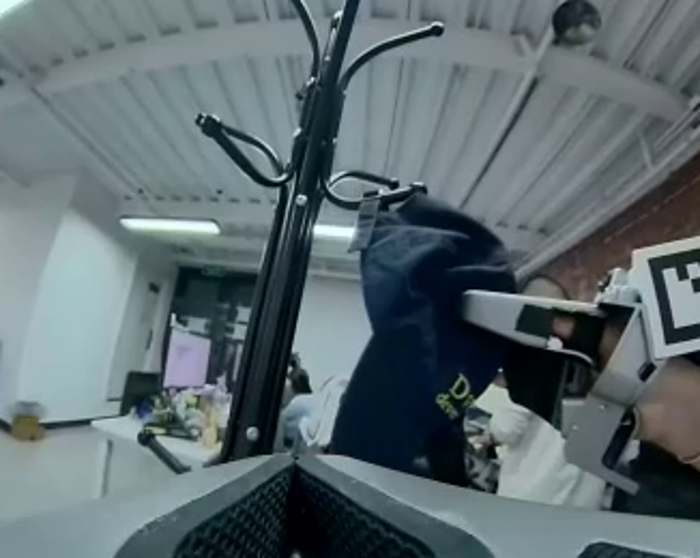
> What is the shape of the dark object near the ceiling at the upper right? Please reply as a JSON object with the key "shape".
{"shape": "round"}
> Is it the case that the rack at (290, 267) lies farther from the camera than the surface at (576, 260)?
no
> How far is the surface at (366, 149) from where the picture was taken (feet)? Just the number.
8.3
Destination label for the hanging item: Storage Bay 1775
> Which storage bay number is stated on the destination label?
The destination label states storage bay 1775.
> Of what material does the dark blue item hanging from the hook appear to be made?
Fabric
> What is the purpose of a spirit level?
A spirit level is used to check whether a surface is perfectly horizontal or vertical.
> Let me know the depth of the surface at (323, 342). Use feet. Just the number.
14.7
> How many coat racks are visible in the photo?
One coat rack
